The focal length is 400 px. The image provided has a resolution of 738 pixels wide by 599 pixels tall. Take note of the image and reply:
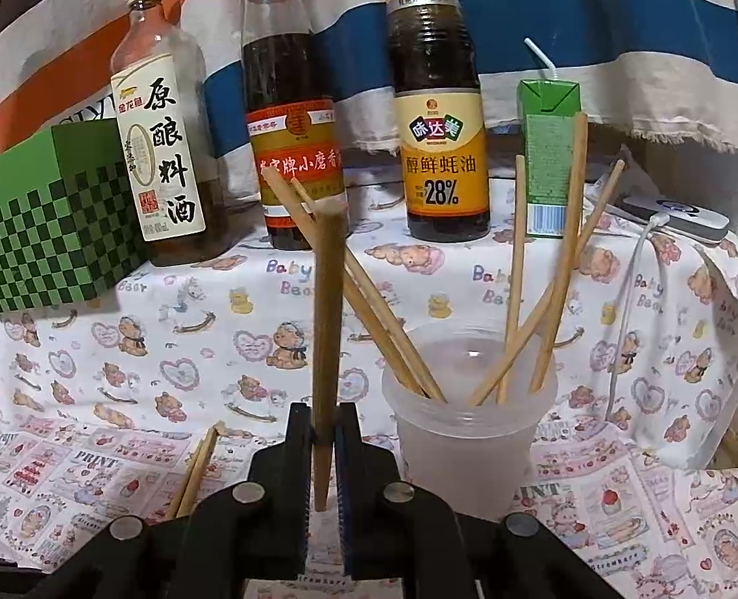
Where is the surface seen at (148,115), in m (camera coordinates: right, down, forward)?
(-0.157, -0.139, 0.238)

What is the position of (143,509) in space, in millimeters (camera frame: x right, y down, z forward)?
(-164, 158, 231)

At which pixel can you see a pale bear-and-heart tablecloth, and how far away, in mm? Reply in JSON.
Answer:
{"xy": [205, 342], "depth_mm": 281}

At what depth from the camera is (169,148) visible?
9.82 inches

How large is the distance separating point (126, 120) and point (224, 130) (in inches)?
3.14

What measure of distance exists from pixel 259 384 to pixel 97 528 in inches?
6.95

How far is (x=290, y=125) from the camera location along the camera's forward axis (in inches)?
9.59

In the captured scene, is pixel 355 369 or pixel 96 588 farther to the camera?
pixel 355 369

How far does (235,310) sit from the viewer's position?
0.27 m

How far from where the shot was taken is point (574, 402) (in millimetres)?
292

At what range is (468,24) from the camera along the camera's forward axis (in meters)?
0.25

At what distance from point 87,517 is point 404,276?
30.1cm

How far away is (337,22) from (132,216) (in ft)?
0.76

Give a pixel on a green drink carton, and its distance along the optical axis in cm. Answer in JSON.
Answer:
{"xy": [548, 160], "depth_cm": 23.6}

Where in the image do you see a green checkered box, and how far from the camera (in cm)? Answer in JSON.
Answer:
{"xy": [49, 225], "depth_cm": 21.7}

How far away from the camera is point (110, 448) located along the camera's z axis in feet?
0.96

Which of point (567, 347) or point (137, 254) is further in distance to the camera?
point (137, 254)

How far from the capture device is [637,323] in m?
0.27

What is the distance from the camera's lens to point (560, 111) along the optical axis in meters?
0.22

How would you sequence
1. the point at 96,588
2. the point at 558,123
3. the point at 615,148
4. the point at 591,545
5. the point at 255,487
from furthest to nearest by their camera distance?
1. the point at 615,148
2. the point at 558,123
3. the point at 591,545
4. the point at 255,487
5. the point at 96,588
